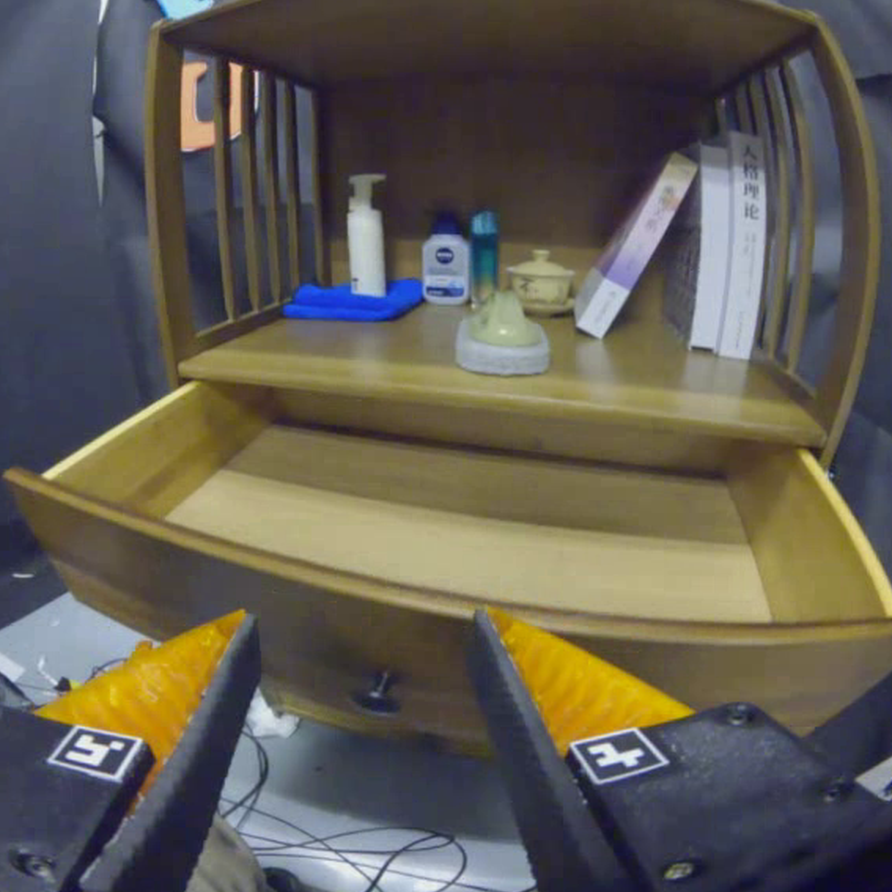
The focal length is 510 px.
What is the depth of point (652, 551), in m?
0.341
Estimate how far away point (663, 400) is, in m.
0.328
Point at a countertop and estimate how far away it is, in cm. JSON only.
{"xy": [614, 389], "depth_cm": 35.1}
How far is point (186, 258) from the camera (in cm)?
42.8
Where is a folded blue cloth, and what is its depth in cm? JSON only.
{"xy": [350, 304], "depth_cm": 58.6}
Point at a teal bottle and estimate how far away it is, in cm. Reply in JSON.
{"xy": [483, 249], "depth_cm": 60.2}
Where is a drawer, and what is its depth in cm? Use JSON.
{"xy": [457, 554], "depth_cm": 36.2}
